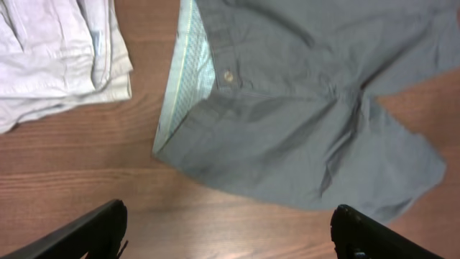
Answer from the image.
Prompt: In gripper-forward terms, how far away is the grey cloth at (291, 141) from the tips (cm)?
Response: Around 30cm

Prompt: On which side, left or right, of the fingers is the grey cloth?
Response: Right

